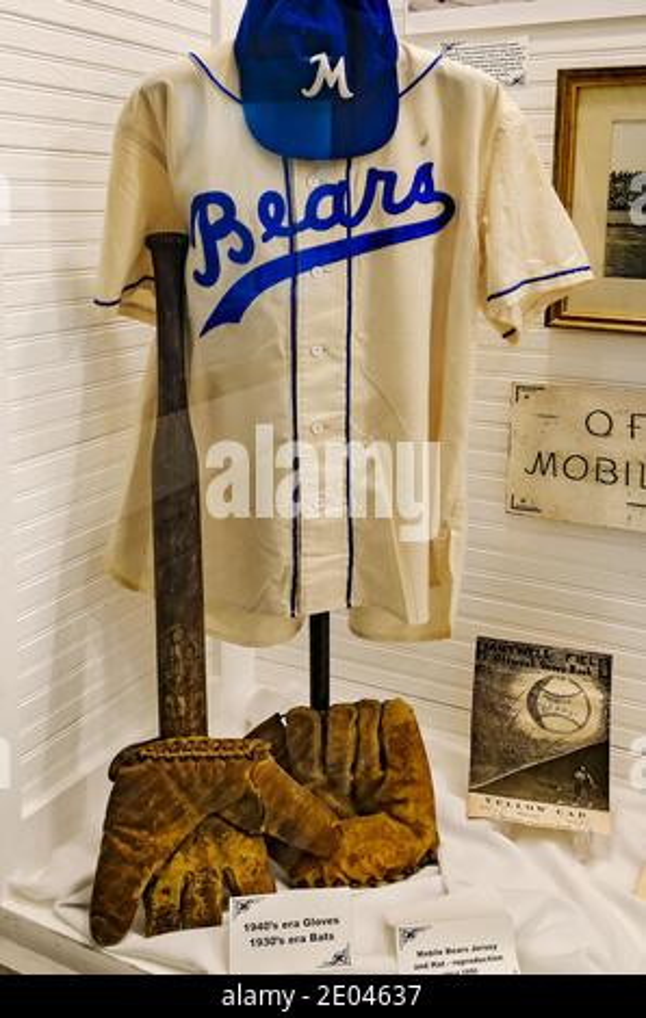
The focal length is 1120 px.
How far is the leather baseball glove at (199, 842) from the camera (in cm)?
120.8
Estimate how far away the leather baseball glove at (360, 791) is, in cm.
135.4
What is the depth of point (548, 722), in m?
1.422
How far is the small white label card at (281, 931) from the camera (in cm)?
116.4
